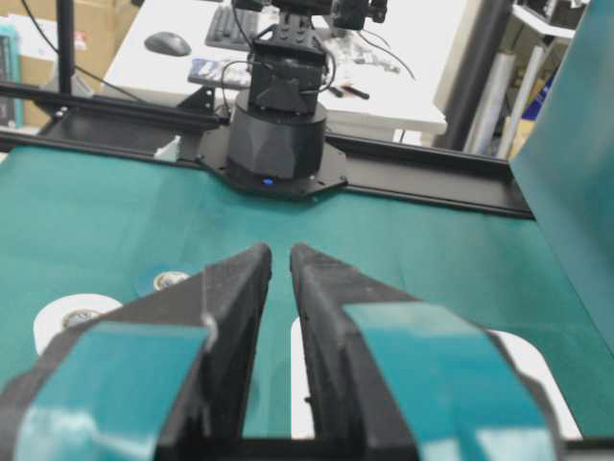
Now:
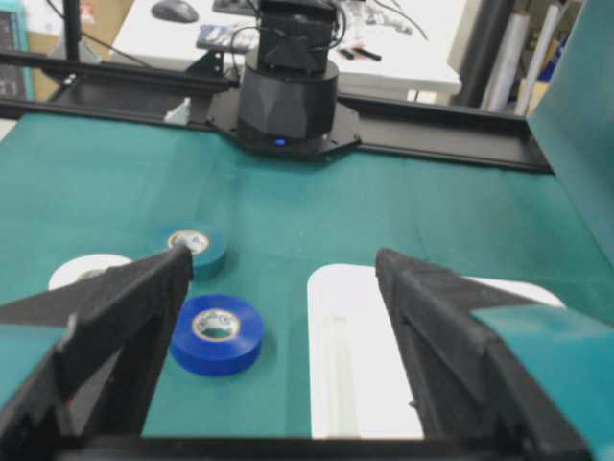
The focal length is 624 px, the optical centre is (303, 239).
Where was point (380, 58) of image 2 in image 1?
[368, 96]
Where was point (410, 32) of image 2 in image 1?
[398, 71]
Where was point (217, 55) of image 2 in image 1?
[208, 92]
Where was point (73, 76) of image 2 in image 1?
[65, 109]
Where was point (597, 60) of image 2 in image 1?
[576, 111]
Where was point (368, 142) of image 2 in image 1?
[355, 183]
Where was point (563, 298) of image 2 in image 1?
[539, 346]
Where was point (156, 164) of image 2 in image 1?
[145, 202]
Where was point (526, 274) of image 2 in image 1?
[505, 320]
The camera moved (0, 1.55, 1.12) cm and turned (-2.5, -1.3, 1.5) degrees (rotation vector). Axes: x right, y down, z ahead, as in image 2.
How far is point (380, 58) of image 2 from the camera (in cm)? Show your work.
Same point in image 1: (368, 96)
Lens distortion: small
With the camera's turn undone = (368, 96) rotated by (2.5, 1.3, -1.5) degrees = (379, 65)
Disparity in y = 65 − 58 = 7 px, too small to triangulate
Depth ≈ 163.8 cm
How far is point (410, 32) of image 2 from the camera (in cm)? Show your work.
Same point in image 1: (398, 71)
Lens distortion: small
With the camera's turn undone = (398, 71) rotated by (2.5, 1.3, -1.5) degrees = (409, 38)
Disparity in y = 38 − 32 = 6 px, too small to triangulate
Depth ≈ 191.5 cm
